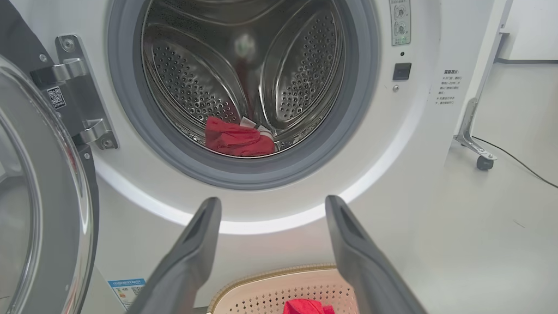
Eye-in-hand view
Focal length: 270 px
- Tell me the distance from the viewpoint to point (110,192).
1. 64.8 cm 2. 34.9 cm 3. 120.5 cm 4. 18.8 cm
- 2
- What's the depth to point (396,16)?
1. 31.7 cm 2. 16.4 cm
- 1
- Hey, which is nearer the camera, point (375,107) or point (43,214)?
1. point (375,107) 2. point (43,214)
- 2
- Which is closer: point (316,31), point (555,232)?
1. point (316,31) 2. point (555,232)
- 1
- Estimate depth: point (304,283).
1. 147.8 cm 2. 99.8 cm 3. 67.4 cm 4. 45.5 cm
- 4
